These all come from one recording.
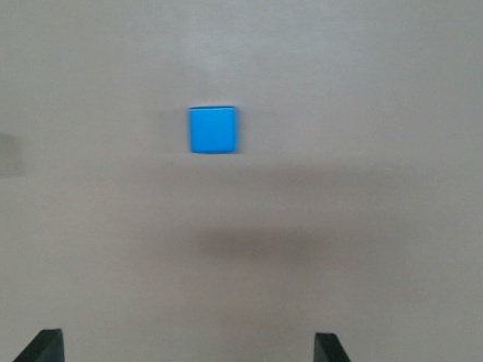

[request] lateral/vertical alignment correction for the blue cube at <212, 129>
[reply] 1 centimetre to the right, 9 centimetres up
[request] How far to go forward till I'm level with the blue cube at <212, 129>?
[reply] 32 centimetres
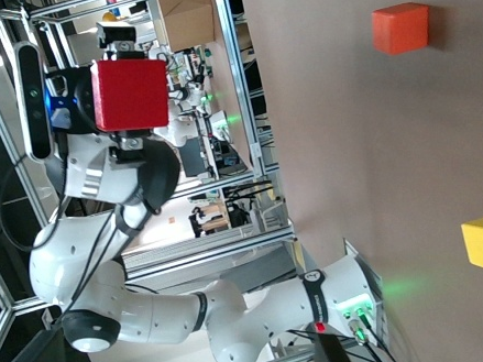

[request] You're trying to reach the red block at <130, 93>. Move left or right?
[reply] left
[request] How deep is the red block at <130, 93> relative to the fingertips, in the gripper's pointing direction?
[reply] 23 centimetres
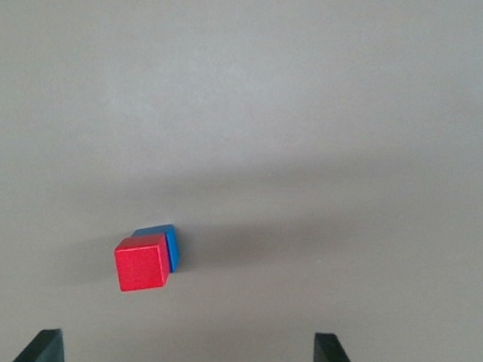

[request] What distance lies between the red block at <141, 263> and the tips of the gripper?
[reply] 30 centimetres
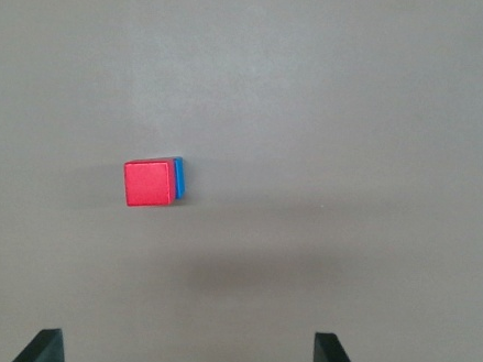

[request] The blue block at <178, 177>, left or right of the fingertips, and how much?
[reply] 4 centimetres to the left
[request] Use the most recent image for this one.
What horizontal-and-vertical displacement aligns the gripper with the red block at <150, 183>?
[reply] 6 centimetres to the left, 3 centimetres up
